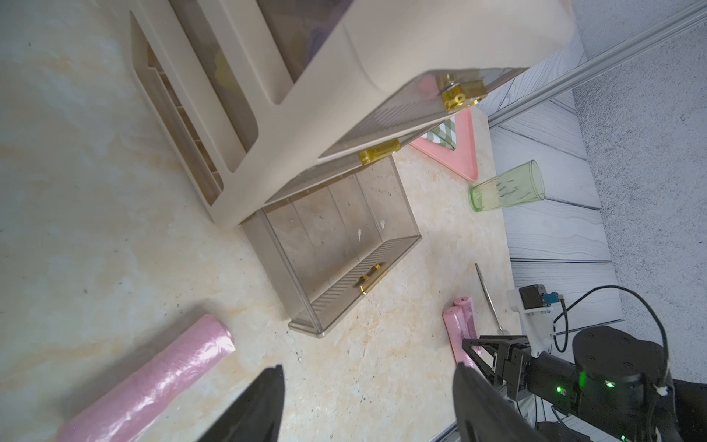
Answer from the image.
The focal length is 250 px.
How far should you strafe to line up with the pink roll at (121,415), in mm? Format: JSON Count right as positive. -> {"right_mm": -154}
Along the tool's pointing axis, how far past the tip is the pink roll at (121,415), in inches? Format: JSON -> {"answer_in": 1.2}
